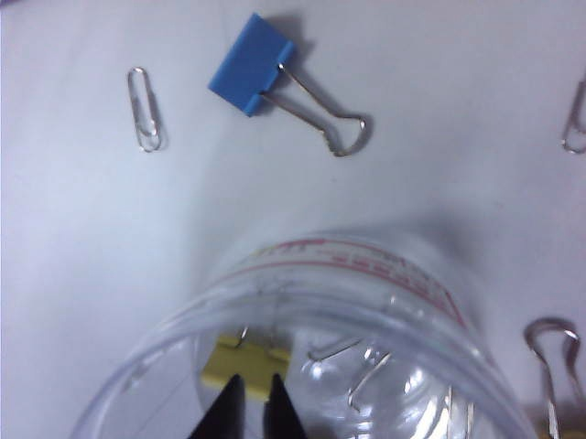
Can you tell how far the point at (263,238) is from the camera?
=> It's 13.9 cm away.
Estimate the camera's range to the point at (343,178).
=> It's 13.2 cm away.
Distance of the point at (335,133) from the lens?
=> 13.0 cm, roughly.
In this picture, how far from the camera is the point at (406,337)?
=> 12.7 cm from the camera.
